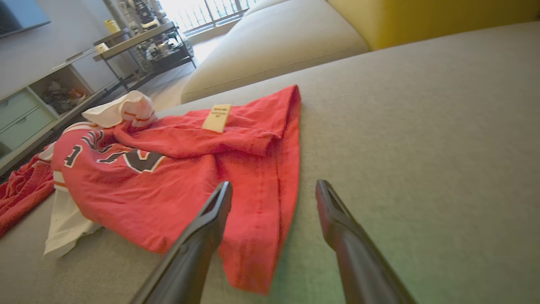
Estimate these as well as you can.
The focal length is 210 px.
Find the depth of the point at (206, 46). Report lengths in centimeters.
About 299.9 centimeters
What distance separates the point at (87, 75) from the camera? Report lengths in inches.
About 80.8 inches
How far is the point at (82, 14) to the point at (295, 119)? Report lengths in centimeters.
About 367.2 centimeters
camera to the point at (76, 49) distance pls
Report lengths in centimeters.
About 229.3 centimeters
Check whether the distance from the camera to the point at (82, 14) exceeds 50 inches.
Yes
